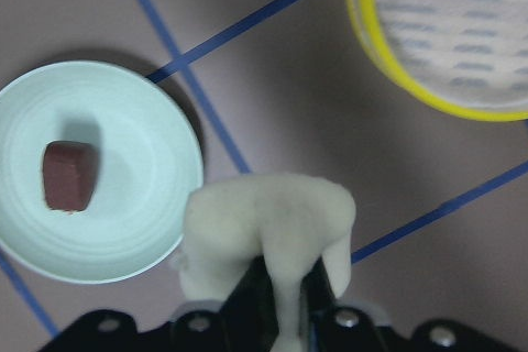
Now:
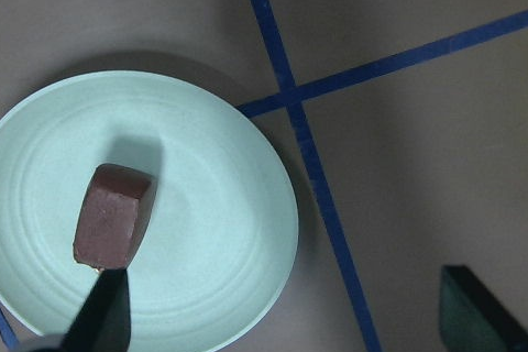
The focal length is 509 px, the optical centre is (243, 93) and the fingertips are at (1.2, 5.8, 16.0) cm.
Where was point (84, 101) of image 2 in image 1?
[37, 93]
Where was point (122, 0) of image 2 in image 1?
[52, 17]
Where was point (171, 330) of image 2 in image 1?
[131, 254]
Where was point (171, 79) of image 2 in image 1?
[93, 64]
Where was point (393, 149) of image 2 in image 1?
[260, 84]
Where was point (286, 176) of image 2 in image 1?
[188, 122]
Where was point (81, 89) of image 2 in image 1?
[33, 84]
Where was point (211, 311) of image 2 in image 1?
[157, 234]
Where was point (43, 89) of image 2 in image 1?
[6, 87]
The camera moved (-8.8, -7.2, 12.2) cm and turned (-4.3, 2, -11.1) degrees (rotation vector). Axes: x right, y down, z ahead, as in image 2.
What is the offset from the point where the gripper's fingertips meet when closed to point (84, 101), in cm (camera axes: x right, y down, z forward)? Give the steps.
In image 1: (37, 93)
Lens distortion: small
Corrected for the turn = (37, 93) rotated by (4.3, -2, 11.1) degrees = (23, 12)
Parallax in y = 12 - 101 = -89 px
Pixels from centre = 12 - 93 = -81 px
Depth = (focal length * move down - pixels from centre * move ahead) / parallax = (509 * (-7.2) - (-81) * 12.2) / (-89) = (-3664.8 - (-988.2)) / (-89) = -2676.6 / (-89) = 30.1 cm
Right of the camera = (x - centre x) * depth / focal length = (84 - 243) * 30.1 / 509 = -9.4 cm
Down from the camera = (y - centre y) * depth / focal length = (101 - 93) * 30.1 / 509 = 0.5 cm
From the fingertips = (right, down, depth) - fingertips = (-9.4, 0.5, 30.1) - (1.2, 5.8, 16.0) = (-10.6, -5.3, 14.1) cm
Is that point where the fingertips would close? no
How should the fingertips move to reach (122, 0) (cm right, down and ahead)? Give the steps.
In image 1: (52, 17)
Lens distortion: small
Corrected for the turn = (52, 17) rotated by (4.3, -2, 11.1) degrees = (51, -62)
Parallax in x = 51 - 122 = -71 px
Pixels from centre = 51 - 243 = -192 px
Depth = (focal length * move right - pixels from centre * move ahead) / parallax = (509 * (-8.8) - (-192) * 12.2) / (-71) = (-4479.2 - (-2342.4)) / (-71) = -2136.8 / (-71) = 30.1 cm
Right of the camera = (x - centre x) * depth / focal length = (122 - 243) * 30.1 / 509 = -7.2 cm
Down from the camera = (y - centre y) * depth / focal length = (0 - 93) * 30.1 / 509 = -5.5 cm
From the fingertips = (right, down, depth) - fingertips = (-7.2, -5.5, 30.1) - (1.2, 5.8, 16.0) = (-8.4, -11.3, 14.1) cm
Is that point where the fingertips would close? no
